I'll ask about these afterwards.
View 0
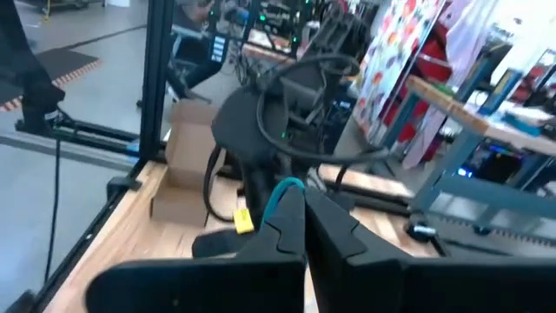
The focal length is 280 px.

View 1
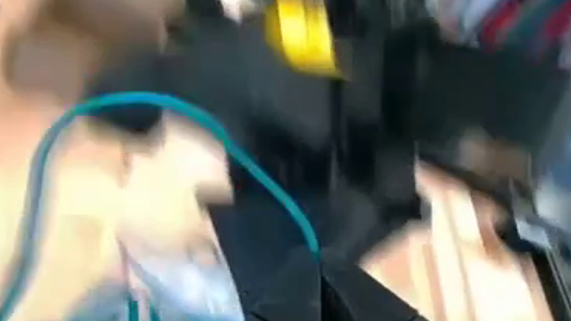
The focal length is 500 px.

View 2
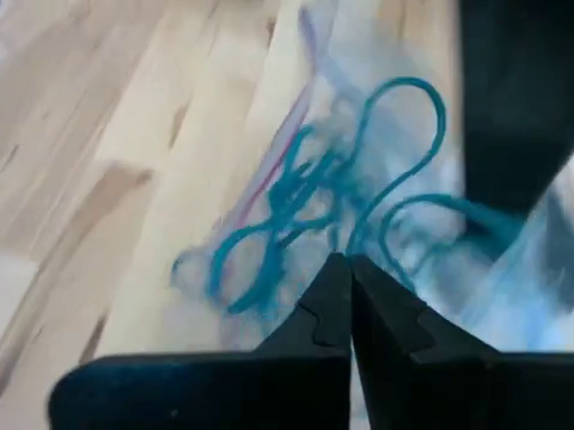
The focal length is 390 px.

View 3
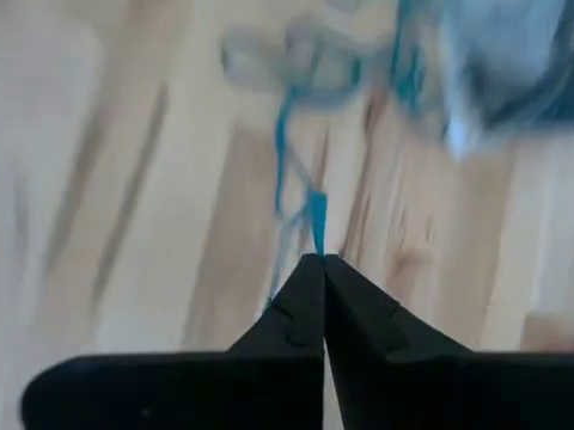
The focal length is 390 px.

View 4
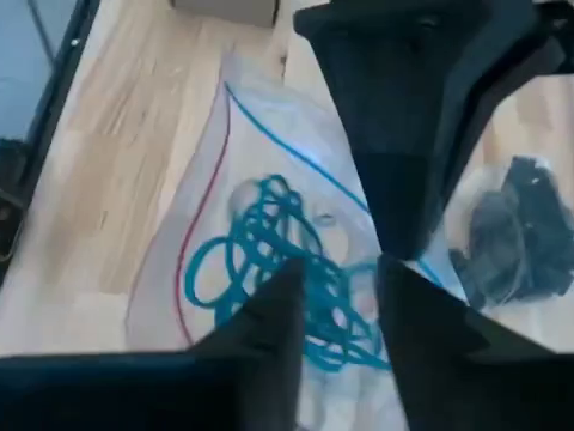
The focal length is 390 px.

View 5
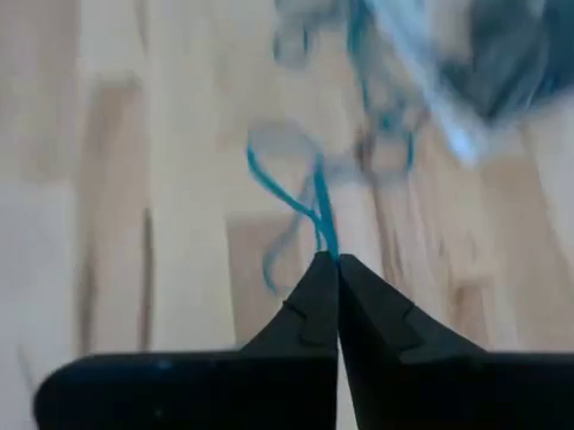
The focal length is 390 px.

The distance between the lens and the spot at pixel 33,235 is 22.8cm.
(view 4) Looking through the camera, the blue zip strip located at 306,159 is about 36.5cm away.
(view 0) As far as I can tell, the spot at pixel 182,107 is 57.8cm from the camera.
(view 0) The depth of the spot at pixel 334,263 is 6.6cm.
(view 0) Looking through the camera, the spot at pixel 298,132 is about 30.1cm away.
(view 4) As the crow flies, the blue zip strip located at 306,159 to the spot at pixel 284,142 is 2.6cm.
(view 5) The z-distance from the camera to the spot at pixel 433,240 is 25.1cm.
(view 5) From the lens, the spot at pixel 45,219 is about 23.2cm away.
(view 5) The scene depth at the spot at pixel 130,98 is 25.7cm.
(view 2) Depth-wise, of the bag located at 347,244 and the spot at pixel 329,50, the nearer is the bag located at 347,244.
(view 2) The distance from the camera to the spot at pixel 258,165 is 29.2cm.
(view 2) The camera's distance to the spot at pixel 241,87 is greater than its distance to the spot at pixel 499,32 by 22.1cm.
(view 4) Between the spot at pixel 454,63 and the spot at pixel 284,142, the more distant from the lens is the spot at pixel 284,142.
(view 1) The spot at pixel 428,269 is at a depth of 54.7cm.
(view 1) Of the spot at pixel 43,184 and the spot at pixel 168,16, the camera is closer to the spot at pixel 43,184.
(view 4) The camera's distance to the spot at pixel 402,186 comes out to 11.8cm.
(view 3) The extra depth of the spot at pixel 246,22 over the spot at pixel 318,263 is 16.3cm.
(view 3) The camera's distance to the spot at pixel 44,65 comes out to 23.0cm.
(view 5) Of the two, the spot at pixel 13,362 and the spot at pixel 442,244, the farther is the spot at pixel 442,244.
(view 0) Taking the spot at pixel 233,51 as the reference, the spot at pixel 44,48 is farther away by 50.7cm.
